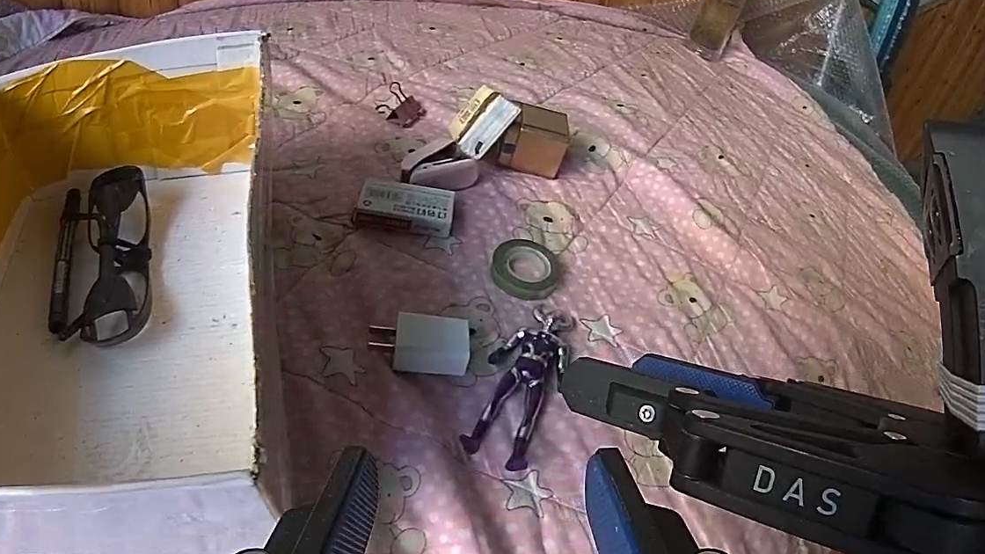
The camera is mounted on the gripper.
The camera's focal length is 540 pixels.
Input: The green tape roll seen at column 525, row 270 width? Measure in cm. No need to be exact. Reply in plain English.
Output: The width of the green tape roll seen at column 525, row 270 is 5 cm.
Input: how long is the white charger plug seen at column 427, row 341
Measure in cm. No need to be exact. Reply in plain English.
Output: At full length, the white charger plug seen at column 427, row 341 measures close to 6 cm.
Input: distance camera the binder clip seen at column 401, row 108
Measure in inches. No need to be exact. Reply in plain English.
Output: The estimated depth of the binder clip seen at column 401, row 108 from the camera is 18 in.
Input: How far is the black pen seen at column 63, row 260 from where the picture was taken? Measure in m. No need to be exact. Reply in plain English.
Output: The estimated depth of the black pen seen at column 63, row 260 from the camera is 0.29 m.
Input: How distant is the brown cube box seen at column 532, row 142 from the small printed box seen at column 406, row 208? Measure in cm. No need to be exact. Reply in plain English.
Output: The real-world distance between the small printed box seen at column 406, row 208 and the brown cube box seen at column 532, row 142 is approximately 13 cm.
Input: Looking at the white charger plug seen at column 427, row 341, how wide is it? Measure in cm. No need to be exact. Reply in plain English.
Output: The white charger plug seen at column 427, row 341 has a width of 3 cm.
